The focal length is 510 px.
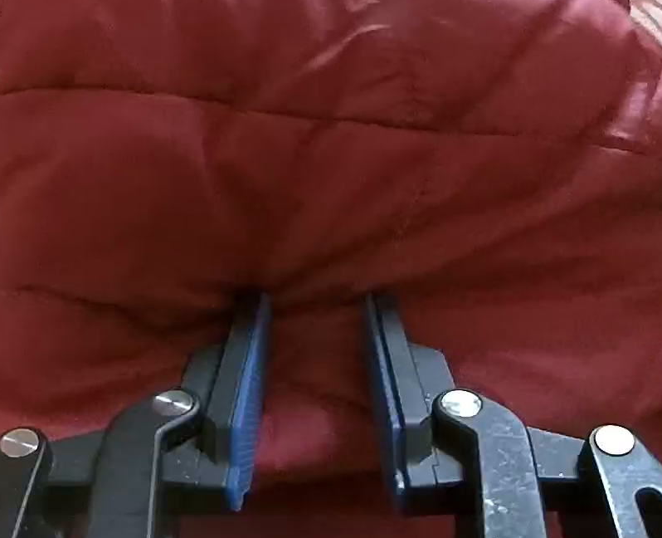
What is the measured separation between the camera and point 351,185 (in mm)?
104

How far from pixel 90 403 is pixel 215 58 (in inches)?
3.06

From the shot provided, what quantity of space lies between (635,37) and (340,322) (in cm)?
12.4

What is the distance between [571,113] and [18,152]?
0.13 m

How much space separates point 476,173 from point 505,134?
12mm

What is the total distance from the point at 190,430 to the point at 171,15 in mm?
76

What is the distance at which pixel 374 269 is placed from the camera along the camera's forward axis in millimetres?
115

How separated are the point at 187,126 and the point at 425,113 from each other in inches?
1.98

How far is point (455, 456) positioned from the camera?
7.8 cm

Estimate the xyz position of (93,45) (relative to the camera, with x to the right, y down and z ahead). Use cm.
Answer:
(-4.7, -4.2, 8.6)

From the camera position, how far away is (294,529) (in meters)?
0.11

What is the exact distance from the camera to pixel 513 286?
125 millimetres

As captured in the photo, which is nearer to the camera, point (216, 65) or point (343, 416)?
point (216, 65)

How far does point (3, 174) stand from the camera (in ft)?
0.31

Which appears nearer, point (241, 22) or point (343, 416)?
point (241, 22)

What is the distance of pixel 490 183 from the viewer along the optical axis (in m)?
0.11

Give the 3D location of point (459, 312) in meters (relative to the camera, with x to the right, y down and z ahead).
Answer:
(0.032, 0.011, 0.123)

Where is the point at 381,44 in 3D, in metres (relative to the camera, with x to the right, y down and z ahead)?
(0.011, -0.046, 0.099)

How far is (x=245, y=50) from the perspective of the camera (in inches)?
3.63

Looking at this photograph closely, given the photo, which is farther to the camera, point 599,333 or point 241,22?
point 599,333

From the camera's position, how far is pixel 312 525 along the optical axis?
0.12m
